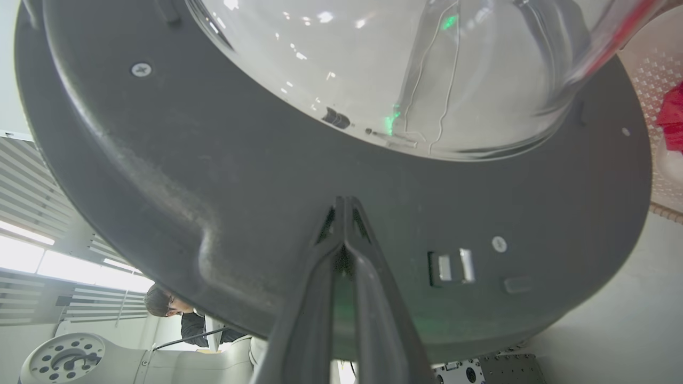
depth to the surface at (x=605, y=295) (centimeters) = 42
depth of the surface at (x=562, y=349) (centimeters) = 46
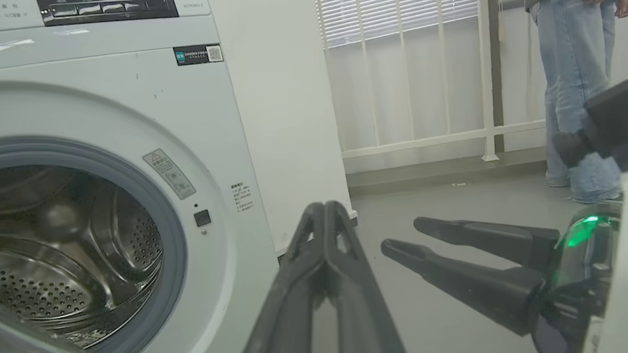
depth to the surface at (x=360, y=171) (centimeters) = 206
depth of the surface at (x=448, y=189) (centimeters) = 167
